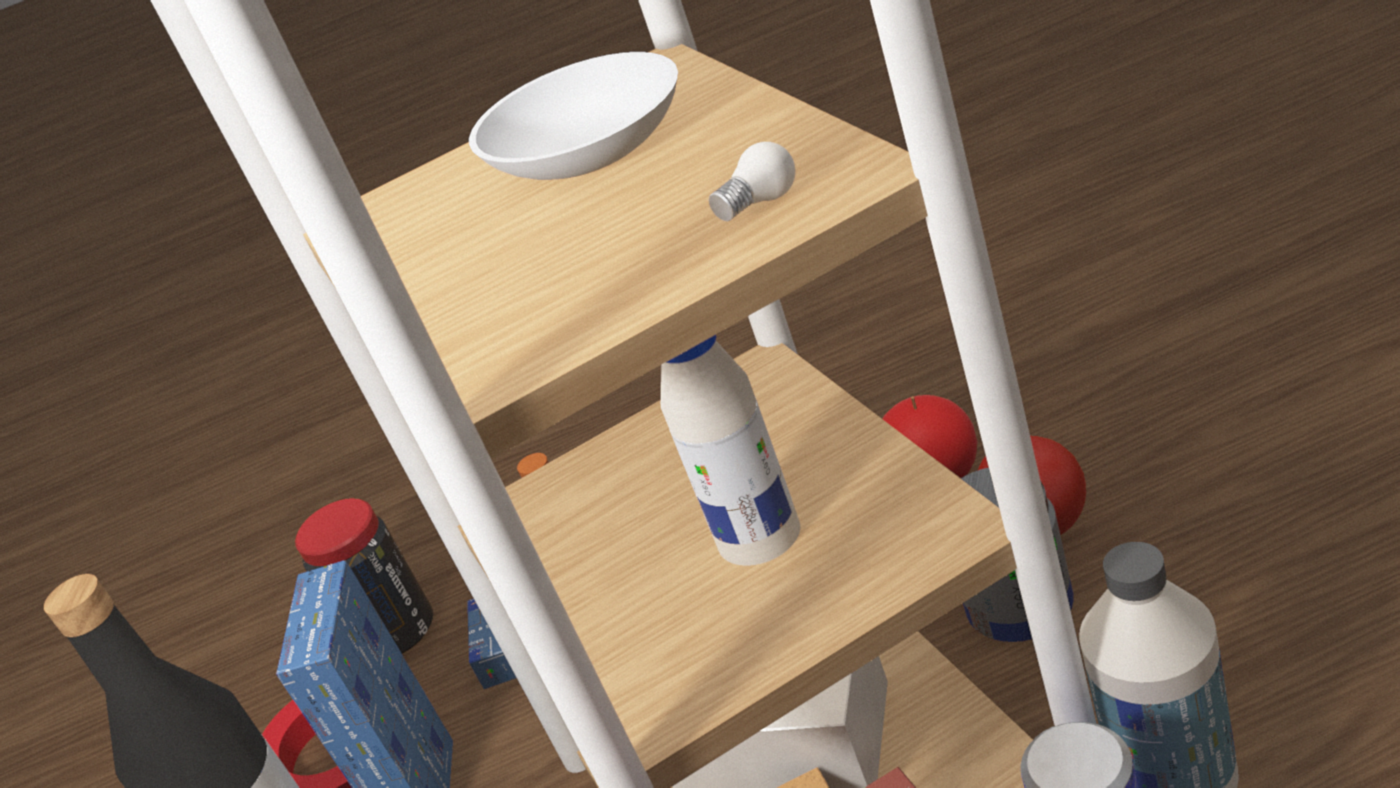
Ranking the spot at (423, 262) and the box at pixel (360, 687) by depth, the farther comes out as the box at pixel (360, 687).
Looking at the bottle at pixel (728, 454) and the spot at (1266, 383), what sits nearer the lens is the bottle at pixel (728, 454).
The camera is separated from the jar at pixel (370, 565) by 109.5 centimeters.
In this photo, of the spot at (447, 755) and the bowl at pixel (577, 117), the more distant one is the spot at (447, 755).
